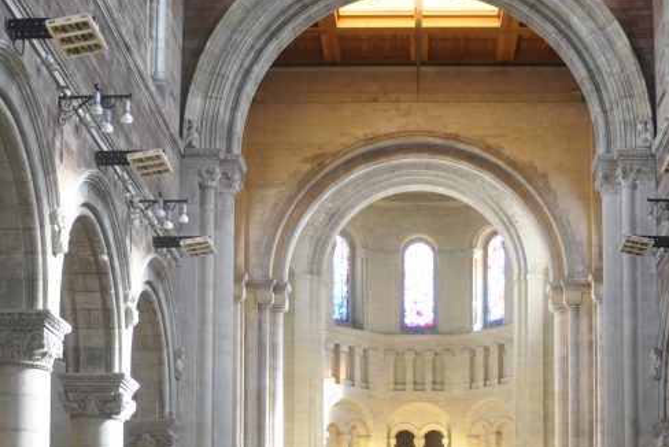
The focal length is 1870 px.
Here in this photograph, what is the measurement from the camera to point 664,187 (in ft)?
97.7

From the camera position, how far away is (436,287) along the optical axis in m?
58.2

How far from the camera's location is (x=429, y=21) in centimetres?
3941

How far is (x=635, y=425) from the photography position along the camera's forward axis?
2984 centimetres

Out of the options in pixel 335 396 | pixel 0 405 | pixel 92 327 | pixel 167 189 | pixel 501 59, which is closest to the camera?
pixel 0 405

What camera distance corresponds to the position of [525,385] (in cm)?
4737

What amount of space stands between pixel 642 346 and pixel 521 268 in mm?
17788

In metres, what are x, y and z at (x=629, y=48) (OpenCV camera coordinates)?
(4.92, -2.91, 30.90)

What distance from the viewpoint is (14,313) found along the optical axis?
20.3 meters

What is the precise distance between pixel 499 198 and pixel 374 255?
40.2 feet

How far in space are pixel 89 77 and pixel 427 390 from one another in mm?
35434

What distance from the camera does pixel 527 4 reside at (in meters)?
31.8

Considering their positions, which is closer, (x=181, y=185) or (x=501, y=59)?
(x=181, y=185)

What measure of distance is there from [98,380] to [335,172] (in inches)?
696

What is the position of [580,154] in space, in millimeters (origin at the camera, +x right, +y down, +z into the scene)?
(5511, -1551, 41598)

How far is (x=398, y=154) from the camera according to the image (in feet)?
138

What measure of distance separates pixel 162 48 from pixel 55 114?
8656mm

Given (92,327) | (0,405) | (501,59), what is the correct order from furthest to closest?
(501,59), (92,327), (0,405)

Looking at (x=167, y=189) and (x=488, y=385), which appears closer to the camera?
(x=167, y=189)

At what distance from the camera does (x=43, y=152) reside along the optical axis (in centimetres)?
2034

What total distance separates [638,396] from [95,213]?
10.5 meters

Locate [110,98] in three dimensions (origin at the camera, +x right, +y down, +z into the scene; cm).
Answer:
(-280, -157, 2346)

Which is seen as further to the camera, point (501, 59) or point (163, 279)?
point (501, 59)
